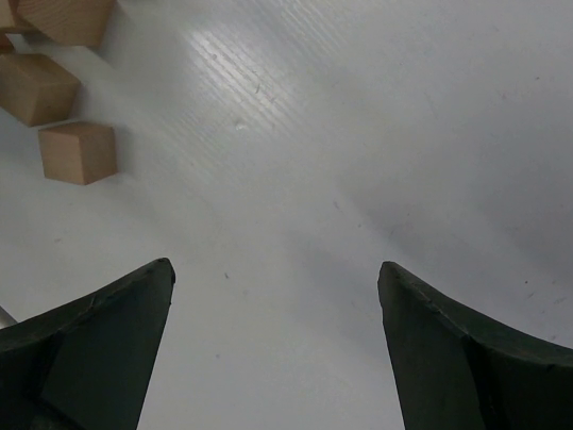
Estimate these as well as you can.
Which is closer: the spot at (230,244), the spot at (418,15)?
The spot at (418,15)
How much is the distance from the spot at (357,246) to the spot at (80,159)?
167 mm
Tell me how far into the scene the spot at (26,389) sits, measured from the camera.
69 mm
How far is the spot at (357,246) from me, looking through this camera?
239 mm
